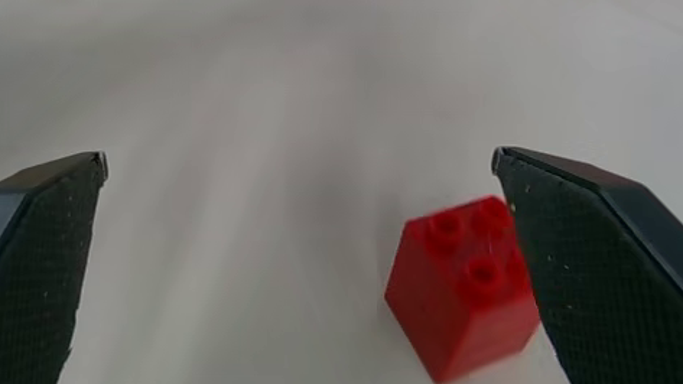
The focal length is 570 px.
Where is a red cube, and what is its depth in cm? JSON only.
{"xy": [461, 286], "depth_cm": 13.9}
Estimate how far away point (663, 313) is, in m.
0.061
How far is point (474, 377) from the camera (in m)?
0.157
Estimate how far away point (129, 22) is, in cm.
30.5
